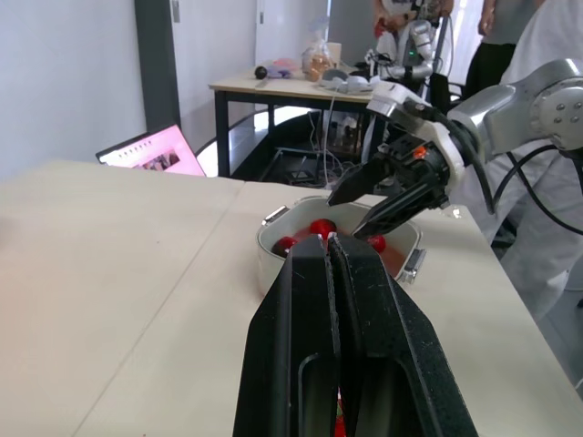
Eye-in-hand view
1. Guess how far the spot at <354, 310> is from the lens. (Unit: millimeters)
~64 millimeters
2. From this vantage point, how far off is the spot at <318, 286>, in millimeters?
~69 millimeters
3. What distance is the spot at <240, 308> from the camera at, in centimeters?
~37.2 centimeters
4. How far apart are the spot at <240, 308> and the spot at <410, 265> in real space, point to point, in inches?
~6.9 inches
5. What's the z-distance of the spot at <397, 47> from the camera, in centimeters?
~161.9 centimeters
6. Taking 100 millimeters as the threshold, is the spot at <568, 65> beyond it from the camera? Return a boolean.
True
